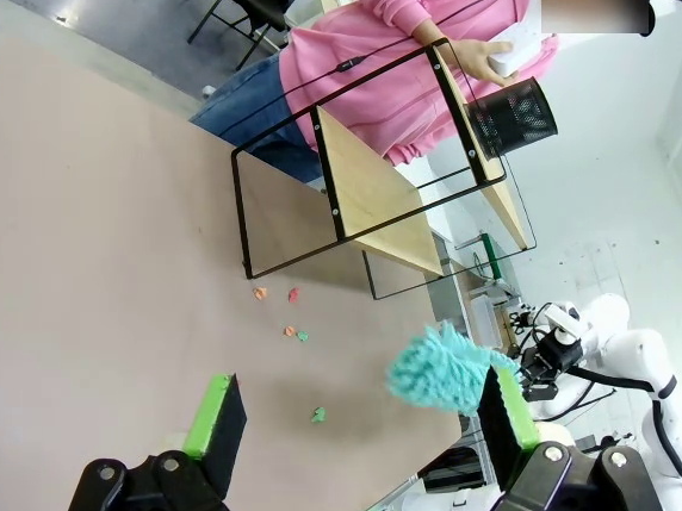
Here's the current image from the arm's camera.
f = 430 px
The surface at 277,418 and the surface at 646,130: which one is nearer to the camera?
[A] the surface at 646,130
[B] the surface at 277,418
B
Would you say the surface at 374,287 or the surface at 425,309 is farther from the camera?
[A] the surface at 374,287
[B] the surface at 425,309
B
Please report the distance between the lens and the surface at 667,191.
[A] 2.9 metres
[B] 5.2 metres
A
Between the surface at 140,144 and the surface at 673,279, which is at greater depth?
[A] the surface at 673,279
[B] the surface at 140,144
A
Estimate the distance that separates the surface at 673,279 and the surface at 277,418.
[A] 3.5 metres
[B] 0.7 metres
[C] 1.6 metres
A
